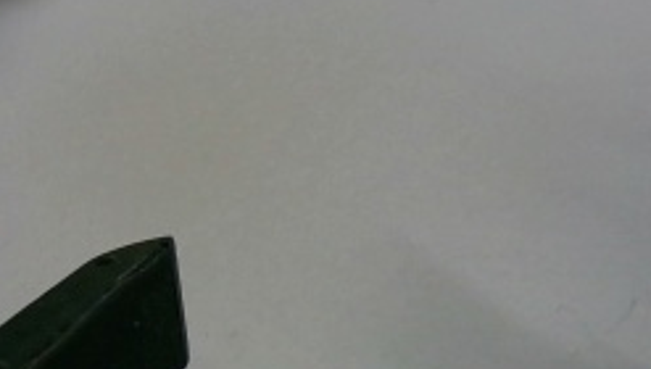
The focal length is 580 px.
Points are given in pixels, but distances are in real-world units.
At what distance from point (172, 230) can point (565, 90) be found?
0.141m

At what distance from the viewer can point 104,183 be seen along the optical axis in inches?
9.26

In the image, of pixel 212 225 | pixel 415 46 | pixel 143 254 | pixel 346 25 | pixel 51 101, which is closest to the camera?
pixel 143 254

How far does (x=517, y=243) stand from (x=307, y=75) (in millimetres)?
120

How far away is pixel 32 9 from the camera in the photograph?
0.373 meters

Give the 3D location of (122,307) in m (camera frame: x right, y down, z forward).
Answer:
(-0.026, 0.016, 0.079)

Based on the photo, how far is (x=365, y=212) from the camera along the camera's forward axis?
0.587ft

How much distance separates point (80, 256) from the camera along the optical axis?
0.694ft

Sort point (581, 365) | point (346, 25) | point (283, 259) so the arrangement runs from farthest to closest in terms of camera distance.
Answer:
point (346, 25)
point (283, 259)
point (581, 365)

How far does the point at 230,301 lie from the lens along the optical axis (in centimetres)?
17.5

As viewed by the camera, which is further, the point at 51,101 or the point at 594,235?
the point at 51,101

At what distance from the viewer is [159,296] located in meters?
0.088

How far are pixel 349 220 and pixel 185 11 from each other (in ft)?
0.587

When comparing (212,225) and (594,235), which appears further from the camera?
(212,225)

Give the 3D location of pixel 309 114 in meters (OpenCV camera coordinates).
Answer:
(-0.005, -0.026, 0.219)

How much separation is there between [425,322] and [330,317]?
0.090 ft

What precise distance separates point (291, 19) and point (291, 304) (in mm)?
149

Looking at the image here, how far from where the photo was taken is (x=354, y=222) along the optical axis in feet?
0.583

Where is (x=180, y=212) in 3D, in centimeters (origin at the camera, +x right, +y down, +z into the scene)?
(-4.9, 1.0, 20.9)

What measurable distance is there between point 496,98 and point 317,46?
8.7 centimetres

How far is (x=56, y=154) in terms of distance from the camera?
260 millimetres

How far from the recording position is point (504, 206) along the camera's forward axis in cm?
16.2

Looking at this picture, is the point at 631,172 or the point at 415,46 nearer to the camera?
the point at 631,172
